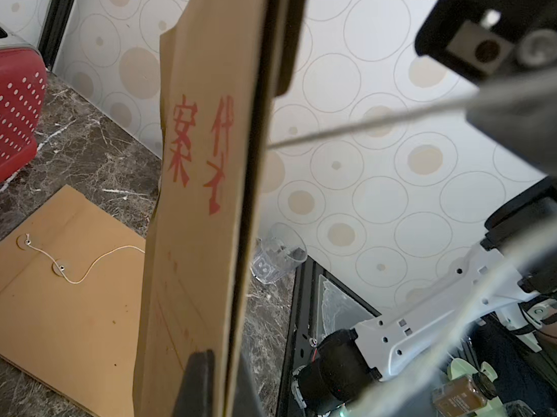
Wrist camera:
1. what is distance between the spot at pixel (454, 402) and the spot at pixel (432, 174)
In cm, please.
41.5 centimetres
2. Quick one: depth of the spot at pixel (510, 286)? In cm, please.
42.3 centimetres
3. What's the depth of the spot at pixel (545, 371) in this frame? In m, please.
1.528 metres
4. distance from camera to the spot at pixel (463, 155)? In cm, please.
69.6 centimetres
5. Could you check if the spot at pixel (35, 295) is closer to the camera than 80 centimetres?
yes
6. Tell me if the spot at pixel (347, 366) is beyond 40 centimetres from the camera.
yes
